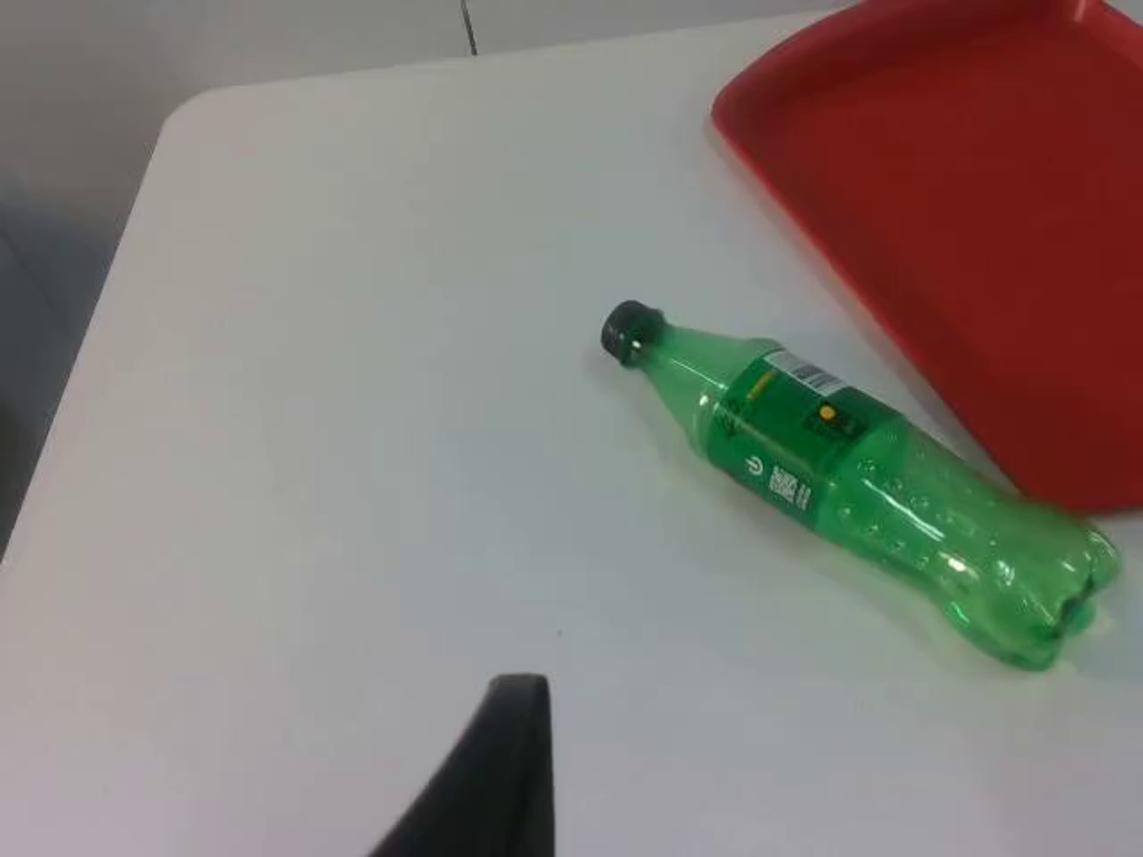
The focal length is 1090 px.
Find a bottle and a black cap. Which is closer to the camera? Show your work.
Bottle: at (1013, 570), depth ≈ 40.4 cm
Black cap: at (633, 325), depth ≈ 51.4 cm
Comparison: 40.4 < 51.4
Closer to the camera: bottle
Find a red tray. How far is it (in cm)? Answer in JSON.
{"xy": [951, 143], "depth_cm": 61.9}
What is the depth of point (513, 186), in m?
0.646
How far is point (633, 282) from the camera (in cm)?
58.2
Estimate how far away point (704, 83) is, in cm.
68.9
